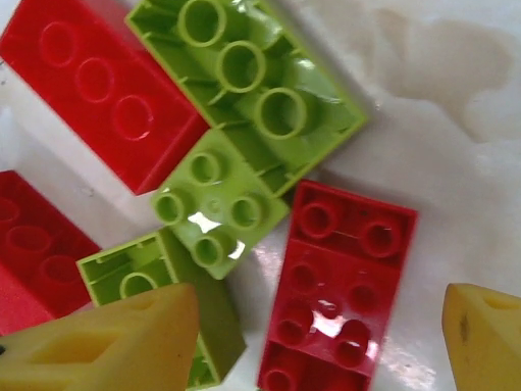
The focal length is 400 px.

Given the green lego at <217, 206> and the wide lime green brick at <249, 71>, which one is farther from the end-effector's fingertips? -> the wide lime green brick
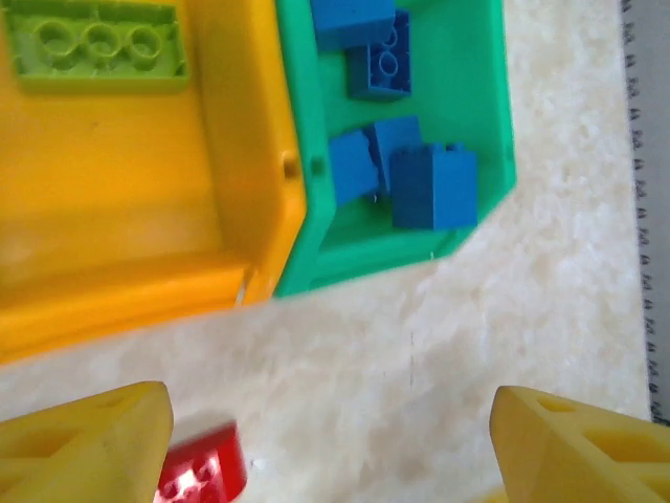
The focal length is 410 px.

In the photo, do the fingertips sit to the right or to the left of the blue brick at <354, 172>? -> left
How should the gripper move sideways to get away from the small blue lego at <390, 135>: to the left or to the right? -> left
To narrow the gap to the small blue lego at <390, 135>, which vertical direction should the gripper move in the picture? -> up
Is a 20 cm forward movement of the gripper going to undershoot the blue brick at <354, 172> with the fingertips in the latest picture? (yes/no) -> no
